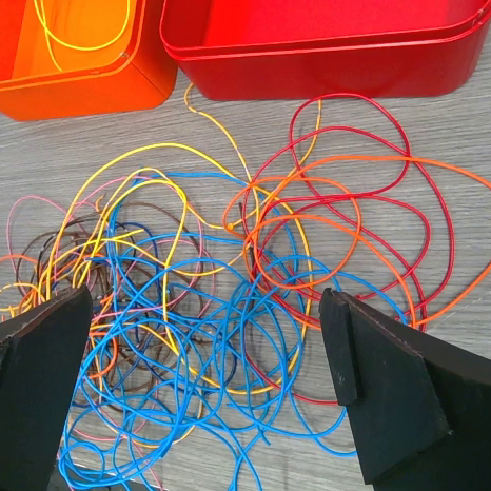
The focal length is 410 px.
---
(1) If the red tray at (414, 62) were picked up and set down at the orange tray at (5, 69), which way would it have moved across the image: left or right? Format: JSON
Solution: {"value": "left"}
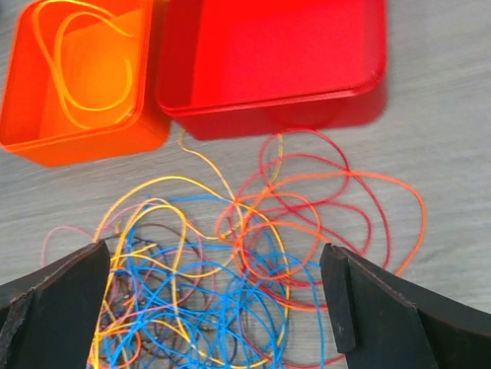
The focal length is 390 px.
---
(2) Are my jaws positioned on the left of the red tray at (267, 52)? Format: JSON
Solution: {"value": true}
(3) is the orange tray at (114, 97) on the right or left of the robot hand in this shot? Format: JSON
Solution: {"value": "left"}
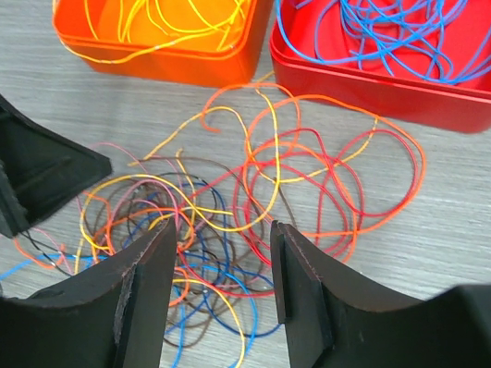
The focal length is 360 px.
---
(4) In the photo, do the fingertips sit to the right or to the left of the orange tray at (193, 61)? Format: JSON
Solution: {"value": "right"}
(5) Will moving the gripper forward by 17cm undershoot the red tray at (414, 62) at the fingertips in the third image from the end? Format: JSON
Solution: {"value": false}
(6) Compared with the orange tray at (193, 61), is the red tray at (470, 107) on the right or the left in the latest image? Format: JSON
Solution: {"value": "right"}
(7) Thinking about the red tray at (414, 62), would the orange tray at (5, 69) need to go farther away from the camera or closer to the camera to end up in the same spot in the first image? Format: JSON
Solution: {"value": "closer"}
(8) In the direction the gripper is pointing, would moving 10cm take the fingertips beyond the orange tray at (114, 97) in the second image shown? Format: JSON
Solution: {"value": false}
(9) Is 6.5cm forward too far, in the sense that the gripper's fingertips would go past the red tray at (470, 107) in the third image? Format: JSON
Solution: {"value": false}
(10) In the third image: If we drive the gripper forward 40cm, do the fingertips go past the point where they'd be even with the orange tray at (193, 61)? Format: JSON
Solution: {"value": true}
